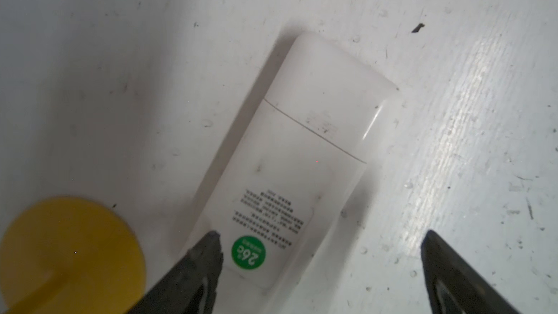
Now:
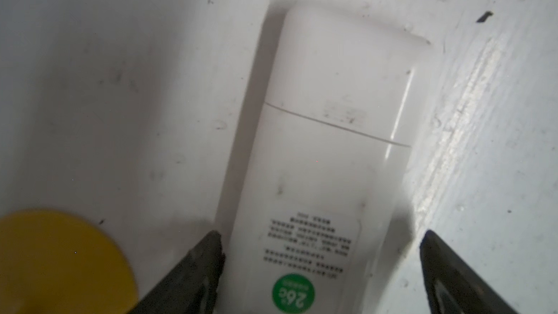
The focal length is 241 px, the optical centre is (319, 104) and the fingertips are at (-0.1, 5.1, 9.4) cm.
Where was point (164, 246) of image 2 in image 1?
[164, 224]
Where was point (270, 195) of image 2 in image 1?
[250, 170]
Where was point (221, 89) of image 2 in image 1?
[206, 95]
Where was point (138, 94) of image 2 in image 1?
[140, 100]
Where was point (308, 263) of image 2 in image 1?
[266, 231]
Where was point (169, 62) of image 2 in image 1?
[164, 74]
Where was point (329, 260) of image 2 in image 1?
[282, 233]
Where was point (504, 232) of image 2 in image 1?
[446, 205]
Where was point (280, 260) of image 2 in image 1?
[245, 223]
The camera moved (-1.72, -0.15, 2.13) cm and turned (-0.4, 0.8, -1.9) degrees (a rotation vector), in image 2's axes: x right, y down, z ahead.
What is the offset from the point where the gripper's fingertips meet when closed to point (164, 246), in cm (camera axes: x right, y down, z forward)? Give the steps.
In image 1: (164, 224)
Lens distortion: small
With the camera's turn undone = (164, 224) rotated by (0.4, -0.8, 1.9) degrees = (156, 218)
Disparity in y = 218 − 246 = -28 px
Pixels from centre = 218 − 104 = 114 px
Depth = (focal length × move down − pixels from centre × move ahead) / disparity = (241 × (-0.15) − 114 × 2.13) / (-28) = (-36.15 − 242.82) / (-28) = -278.97 / (-28) = 10.0 cm
Right of the camera ≈ -6.4 cm
Down from the camera ≈ 5.5 cm
From the fingertips = (right, down, depth) − fingertips = (-6.4, 5.5, 10.0) − (-0.1, 5.1, 9.4) = (-6.3, 0.4, 0.6) cm
Between the fingers? no
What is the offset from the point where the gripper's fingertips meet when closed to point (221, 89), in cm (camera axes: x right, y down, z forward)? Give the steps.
In image 1: (206, 95)
Lens distortion: small
With the camera's turn undone = (206, 95) rotated by (0.4, -0.8, 1.9) degrees = (202, 89)
Disparity in x = 202 − 221 = -19 px
Pixels from centre = 202 − 319 = -117 px
Depth = (focal length × move right − pixels from centre × move ahead) / disparity = (241 × (-1.72) − (-117) × 2.13) / (-19) = (-414.52 − (-249.21)) / (-19) = -165.31 / (-19) = 8.7 cm
Right of the camera = (x − centre x) × depth / focal length = (221 − 319) × 8.7 / 241 = -3.5 cm
Down from the camera = (y − centre y) × depth / focal length = (89 − 104) × 8.7 / 241 = -0.5 cm
From the fingertips = (right, down, depth) − fingertips = (-3.5, -0.5, 8.7) − (-0.1, 5.1, 9.4) = (-3.4, -5.6, -0.7) cm
Between the fingers? no
